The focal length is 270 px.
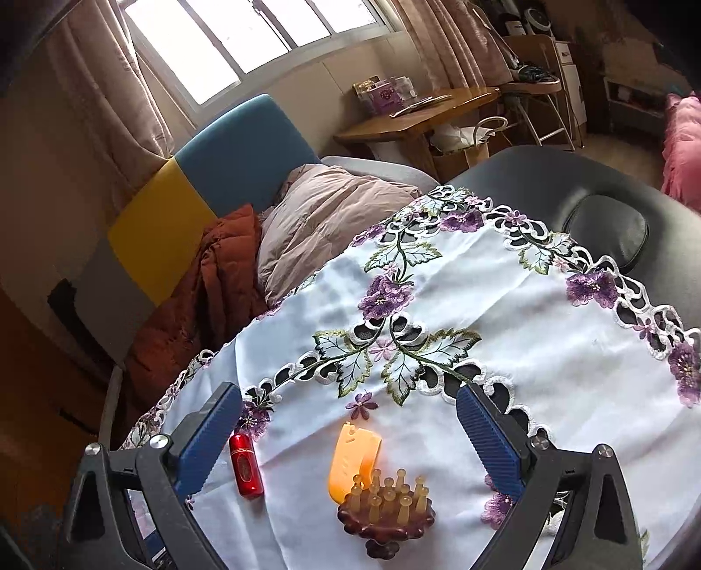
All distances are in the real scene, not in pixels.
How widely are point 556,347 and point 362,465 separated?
184mm

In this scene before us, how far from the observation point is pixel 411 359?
0.783 feet

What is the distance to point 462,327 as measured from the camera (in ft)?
0.762

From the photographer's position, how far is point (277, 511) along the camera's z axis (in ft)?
0.636

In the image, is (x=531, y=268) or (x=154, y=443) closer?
(x=154, y=443)

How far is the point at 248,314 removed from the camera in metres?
0.552

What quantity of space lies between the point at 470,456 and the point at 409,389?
81 mm

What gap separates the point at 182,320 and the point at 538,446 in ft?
2.330

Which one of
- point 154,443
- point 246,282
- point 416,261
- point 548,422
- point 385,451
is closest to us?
point 154,443

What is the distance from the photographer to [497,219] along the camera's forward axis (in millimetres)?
291

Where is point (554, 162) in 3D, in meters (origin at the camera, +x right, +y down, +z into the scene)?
(0.349, -0.245, 0.308)

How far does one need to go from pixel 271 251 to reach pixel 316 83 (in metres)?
0.925

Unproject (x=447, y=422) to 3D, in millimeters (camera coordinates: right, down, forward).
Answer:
(77, 91, 189)

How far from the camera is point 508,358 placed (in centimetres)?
19.3

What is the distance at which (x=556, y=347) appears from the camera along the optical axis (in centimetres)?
17.2

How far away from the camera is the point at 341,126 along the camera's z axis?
1.008 meters

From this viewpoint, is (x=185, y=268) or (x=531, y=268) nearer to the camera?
(x=531, y=268)

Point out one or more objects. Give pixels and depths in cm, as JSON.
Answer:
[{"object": "red case", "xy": [246, 465], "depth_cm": 22.3}, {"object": "massager", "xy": [386, 513], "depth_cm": 12.4}]
